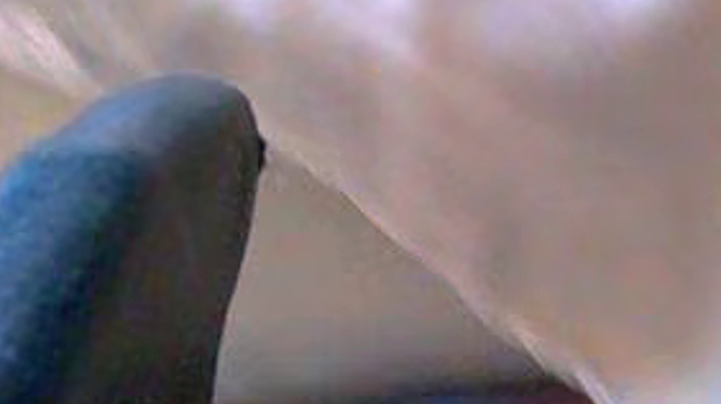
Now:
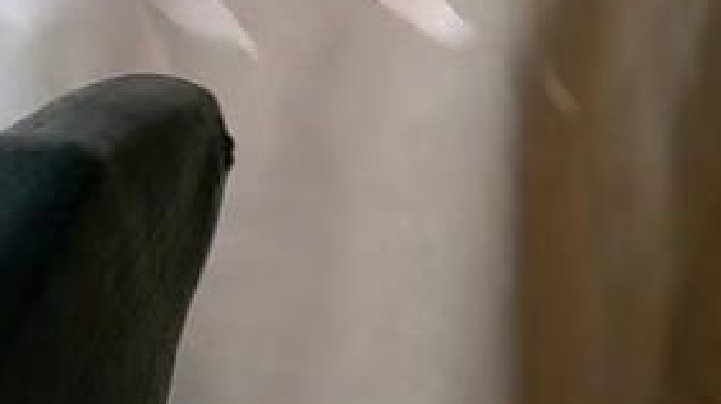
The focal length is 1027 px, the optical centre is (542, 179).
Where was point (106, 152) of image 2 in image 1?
on the gripper
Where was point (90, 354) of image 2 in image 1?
on the gripper
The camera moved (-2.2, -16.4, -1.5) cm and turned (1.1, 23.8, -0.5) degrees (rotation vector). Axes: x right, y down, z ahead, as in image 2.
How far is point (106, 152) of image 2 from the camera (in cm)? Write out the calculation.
Match in image 1: it moves with the camera, so can't triangulate
Depth by eye ≈ 7.5 cm
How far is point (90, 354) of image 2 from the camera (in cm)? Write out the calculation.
Match in image 1: it moves with the camera, so can't triangulate
Depth by eye ≈ 6.9 cm
